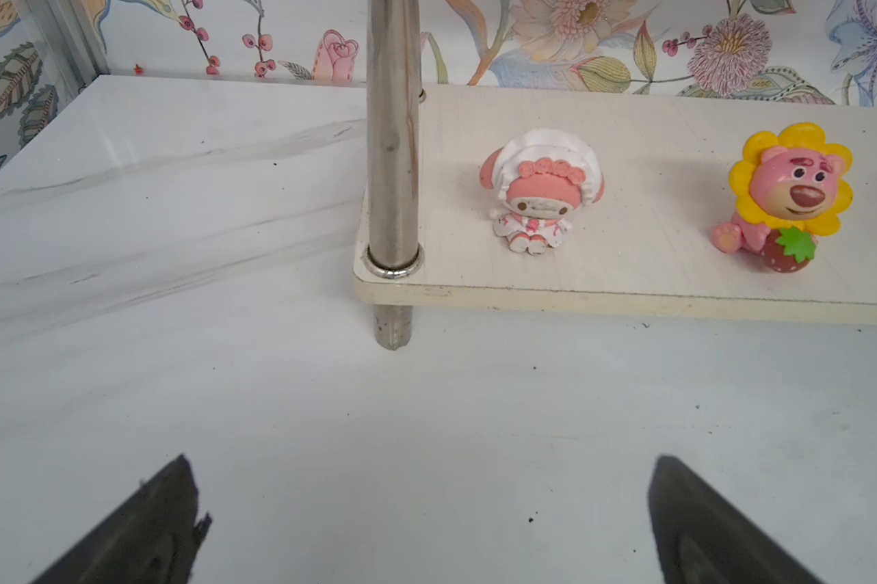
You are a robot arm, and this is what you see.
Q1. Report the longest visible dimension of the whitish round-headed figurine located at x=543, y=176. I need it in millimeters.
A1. About 63 mm

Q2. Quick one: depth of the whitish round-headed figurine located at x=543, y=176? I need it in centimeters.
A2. About 21.1 cm

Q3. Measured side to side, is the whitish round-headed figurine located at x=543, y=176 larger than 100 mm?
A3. Nope

